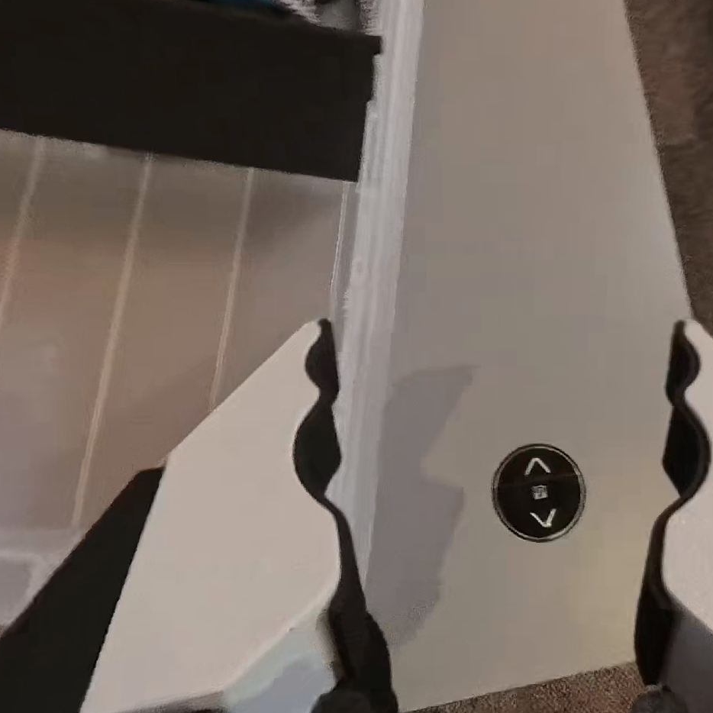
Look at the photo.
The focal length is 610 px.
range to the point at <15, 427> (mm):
227
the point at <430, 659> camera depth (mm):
203
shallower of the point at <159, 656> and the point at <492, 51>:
point at <159, 656>
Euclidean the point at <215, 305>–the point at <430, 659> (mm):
143
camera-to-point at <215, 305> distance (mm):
235
